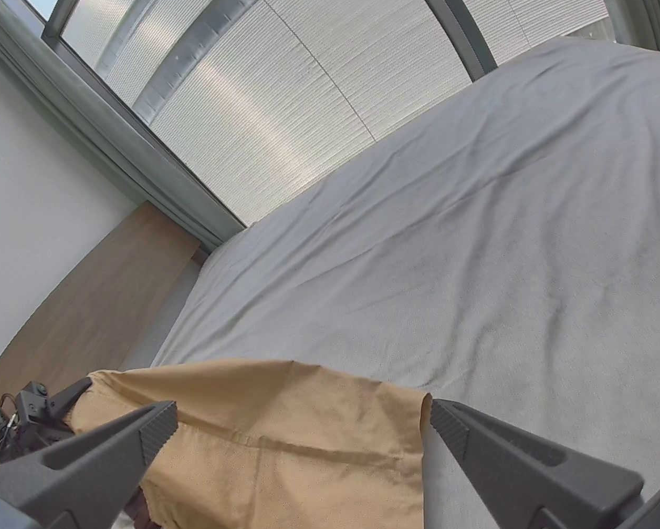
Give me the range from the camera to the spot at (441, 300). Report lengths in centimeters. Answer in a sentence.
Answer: From where the picture was taken, the spot at (441, 300) is about 36.5 centimetres away.
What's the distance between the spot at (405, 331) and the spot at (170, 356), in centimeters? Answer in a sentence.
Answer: In the real scene, the spot at (405, 331) and the spot at (170, 356) are separated by 82.6 centimetres, point to point.
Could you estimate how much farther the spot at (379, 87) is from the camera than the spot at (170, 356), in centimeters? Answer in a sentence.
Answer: In this image, the spot at (379, 87) is behind the spot at (170, 356) by roughly 23.6 centimetres.
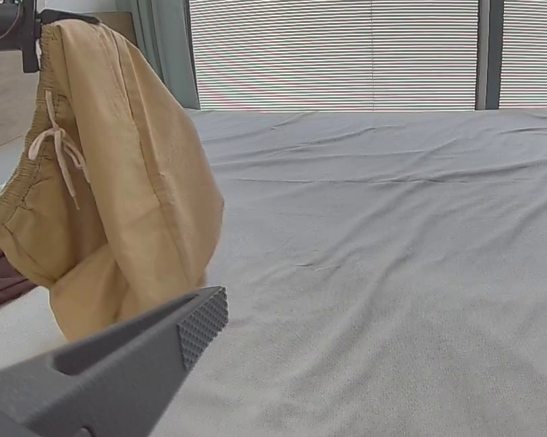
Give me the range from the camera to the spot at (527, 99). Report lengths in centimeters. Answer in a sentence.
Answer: From where the picture was taken, the spot at (527, 99) is about 115.8 centimetres away.
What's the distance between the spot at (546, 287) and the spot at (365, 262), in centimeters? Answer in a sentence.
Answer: In the real scene, the spot at (546, 287) and the spot at (365, 262) are separated by 28.4 centimetres, point to point.
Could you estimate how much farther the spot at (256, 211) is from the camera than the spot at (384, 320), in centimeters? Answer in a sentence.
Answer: In this image, the spot at (256, 211) is behind the spot at (384, 320) by roughly 31.1 centimetres.
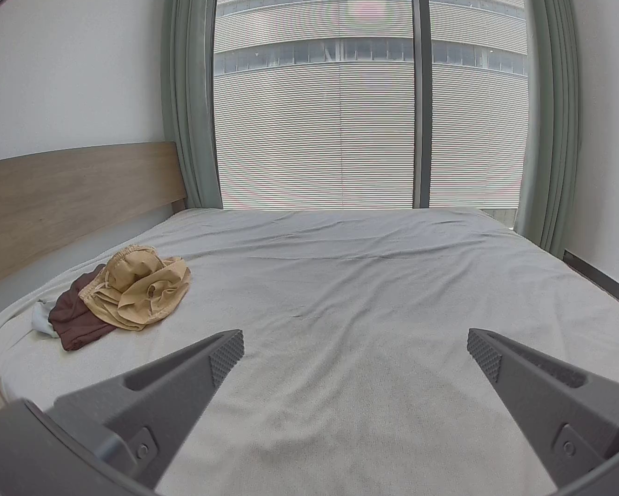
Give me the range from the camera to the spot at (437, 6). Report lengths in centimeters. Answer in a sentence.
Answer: From where the picture was taken, the spot at (437, 6) is about 90.1 centimetres away.
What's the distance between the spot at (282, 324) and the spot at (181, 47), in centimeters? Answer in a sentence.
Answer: In the real scene, the spot at (282, 324) and the spot at (181, 47) are separated by 175.9 centimetres, point to point.
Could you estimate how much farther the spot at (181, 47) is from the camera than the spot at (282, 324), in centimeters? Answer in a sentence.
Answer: In this image, the spot at (181, 47) is behind the spot at (282, 324) by roughly 61.8 centimetres.
